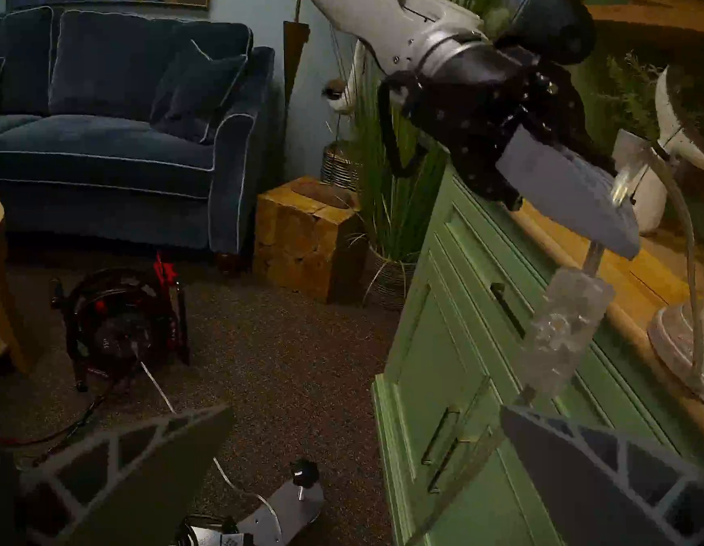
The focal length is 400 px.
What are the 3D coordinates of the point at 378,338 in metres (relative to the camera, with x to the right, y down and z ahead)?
(0.095, 0.244, 1.462)

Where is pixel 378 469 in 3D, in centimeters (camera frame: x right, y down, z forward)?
(6.7, 52.2, 99.1)

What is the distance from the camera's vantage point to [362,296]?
1.68 meters

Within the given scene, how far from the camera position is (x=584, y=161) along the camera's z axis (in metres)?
0.17

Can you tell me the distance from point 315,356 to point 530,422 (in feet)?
4.15

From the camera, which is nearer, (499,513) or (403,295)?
(499,513)

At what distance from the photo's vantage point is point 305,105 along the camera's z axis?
203.4 centimetres

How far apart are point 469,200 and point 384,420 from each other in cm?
64.6

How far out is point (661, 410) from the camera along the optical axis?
28.1 centimetres

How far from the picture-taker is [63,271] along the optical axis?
144.3 centimetres

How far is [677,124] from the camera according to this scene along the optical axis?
0.47 meters

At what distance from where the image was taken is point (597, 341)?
0.37 metres

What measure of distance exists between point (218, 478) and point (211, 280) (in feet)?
2.90

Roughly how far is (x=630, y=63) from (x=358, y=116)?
0.94 m

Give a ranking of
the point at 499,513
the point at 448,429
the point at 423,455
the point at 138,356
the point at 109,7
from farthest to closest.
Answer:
the point at 109,7 → the point at 138,356 → the point at 423,455 → the point at 448,429 → the point at 499,513

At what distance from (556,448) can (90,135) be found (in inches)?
68.53

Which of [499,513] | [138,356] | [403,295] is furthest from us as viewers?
[403,295]

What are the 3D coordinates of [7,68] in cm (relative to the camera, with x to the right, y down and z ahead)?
(-159.3, -96.5, 153.1)

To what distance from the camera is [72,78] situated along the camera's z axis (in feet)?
5.33

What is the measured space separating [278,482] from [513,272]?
75.1cm

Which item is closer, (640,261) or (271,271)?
(640,261)

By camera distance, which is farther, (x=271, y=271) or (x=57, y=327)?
(x=271, y=271)

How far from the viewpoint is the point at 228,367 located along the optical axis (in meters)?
1.20
